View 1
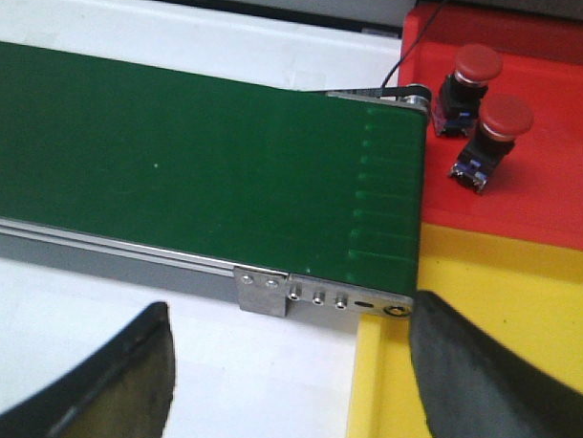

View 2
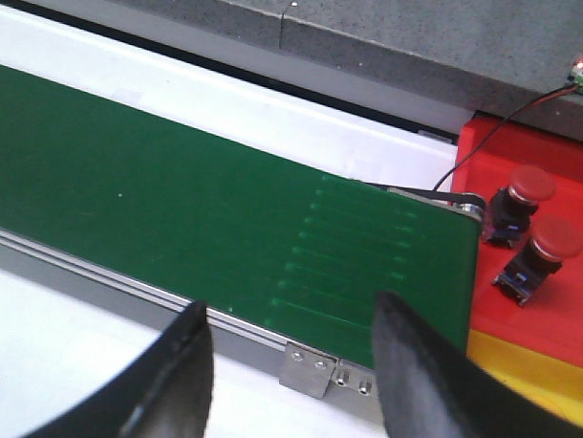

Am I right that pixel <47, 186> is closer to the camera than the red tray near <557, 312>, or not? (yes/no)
Yes
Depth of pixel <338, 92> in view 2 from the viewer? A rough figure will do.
Seen from the camera, pixel <338, 92> in view 2 lies at a depth of 54 cm.
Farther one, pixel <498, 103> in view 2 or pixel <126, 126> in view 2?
Of pixel <498, 103> in view 2 and pixel <126, 126> in view 2, the camera is farther from pixel <498, 103> in view 2.
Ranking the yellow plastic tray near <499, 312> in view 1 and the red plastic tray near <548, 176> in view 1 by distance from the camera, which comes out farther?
Of the yellow plastic tray near <499, 312> in view 1 and the red plastic tray near <548, 176> in view 1, the more distant from the viewpoint is the red plastic tray.
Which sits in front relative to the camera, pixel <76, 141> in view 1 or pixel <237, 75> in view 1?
The nearer to the camera, of pixel <76, 141> in view 1 and pixel <237, 75> in view 1, is pixel <76, 141> in view 1.
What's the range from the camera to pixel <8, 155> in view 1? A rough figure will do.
The distance from the camera to pixel <8, 155> in view 1 is 32 cm.
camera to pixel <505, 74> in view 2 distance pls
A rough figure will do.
Pixel <505, 74> in view 2 is at a depth of 46 cm.
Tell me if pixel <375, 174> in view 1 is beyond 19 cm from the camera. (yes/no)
Yes
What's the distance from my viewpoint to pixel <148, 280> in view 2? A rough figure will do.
The z-distance from the camera to pixel <148, 280> in view 2 is 31 cm.
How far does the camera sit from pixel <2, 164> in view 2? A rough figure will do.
Pixel <2, 164> in view 2 appears at a camera distance of 36 cm.
